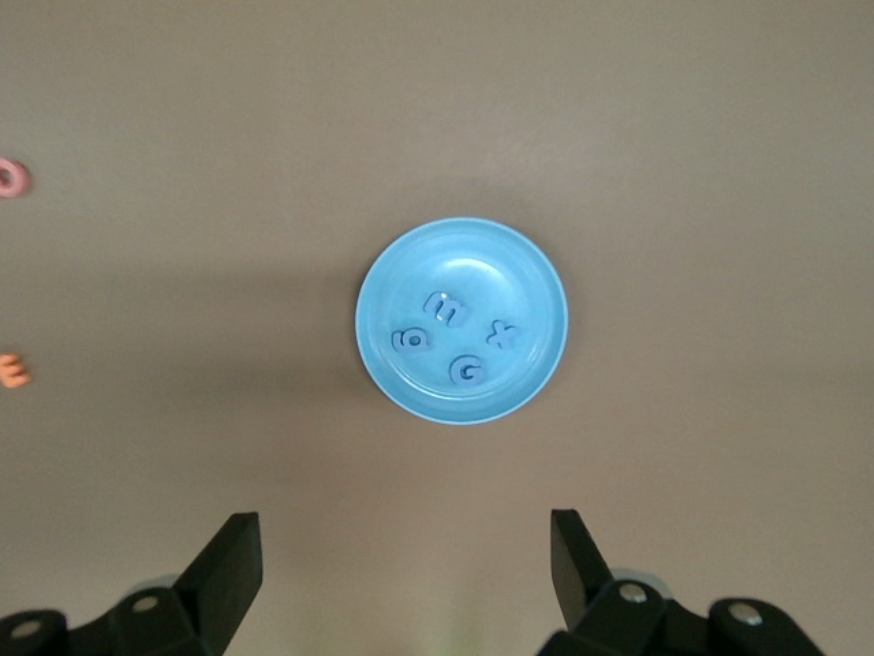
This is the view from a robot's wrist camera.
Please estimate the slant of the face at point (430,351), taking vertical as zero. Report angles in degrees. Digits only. 89
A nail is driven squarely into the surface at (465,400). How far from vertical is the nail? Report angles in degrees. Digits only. 28
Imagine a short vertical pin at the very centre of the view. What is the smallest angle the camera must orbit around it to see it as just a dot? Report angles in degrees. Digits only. 13
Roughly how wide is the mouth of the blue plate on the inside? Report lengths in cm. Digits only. 18.7
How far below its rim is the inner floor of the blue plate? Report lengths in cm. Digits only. 2.0
